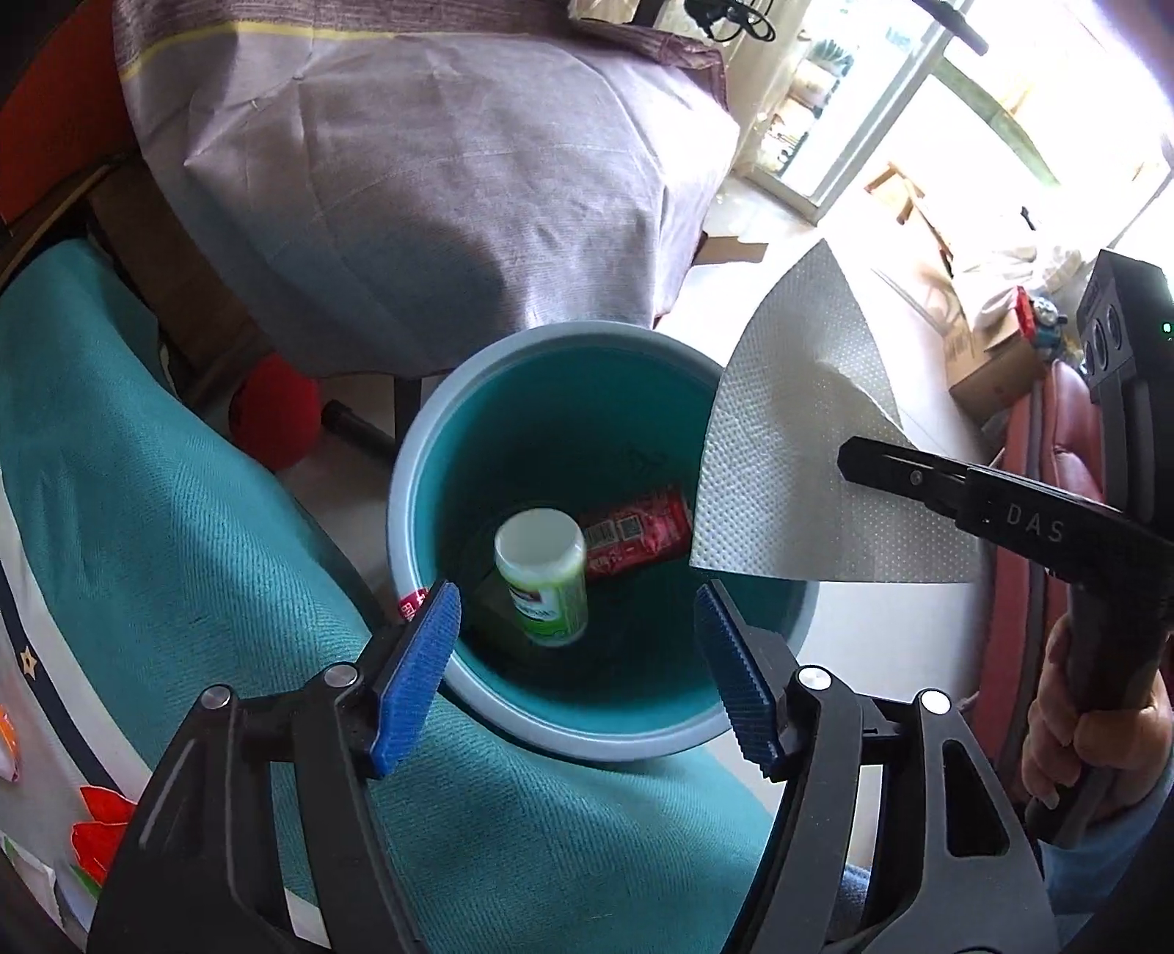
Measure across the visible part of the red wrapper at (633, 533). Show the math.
True size ≈ 4.7 cm
Edge pixels: (625, 504), (643, 564)
Size in pixels = √((643 − 625)² + (564 − 504)²) = 63 px
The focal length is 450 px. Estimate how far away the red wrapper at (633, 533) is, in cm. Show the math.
Depth = focal length × true size ÷ size in pixels = 450 × 4.7 ÷ 63 = 33.6 cm
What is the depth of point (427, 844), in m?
0.10
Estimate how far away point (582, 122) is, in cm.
26.0
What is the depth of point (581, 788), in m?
0.13
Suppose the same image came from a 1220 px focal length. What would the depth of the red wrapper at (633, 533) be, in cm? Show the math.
Depth = focal length × true size ÷ size in pixels = 1220 × 4.7 ÷ 63 = 91.0 cm
